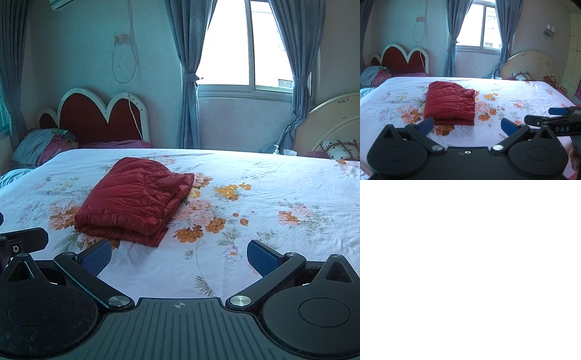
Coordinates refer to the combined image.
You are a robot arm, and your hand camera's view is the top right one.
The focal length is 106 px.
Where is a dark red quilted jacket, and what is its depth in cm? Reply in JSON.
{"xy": [450, 104], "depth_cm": 44.5}
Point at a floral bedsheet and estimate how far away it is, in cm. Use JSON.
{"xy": [519, 97], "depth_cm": 75.9}
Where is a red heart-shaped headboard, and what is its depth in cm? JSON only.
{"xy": [400, 61], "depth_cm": 155.9}
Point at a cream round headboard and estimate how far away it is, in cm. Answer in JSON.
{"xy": [531, 66], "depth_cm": 179.4}
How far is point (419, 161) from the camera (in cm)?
4.7
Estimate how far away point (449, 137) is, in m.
0.35
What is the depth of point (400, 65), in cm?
159.2
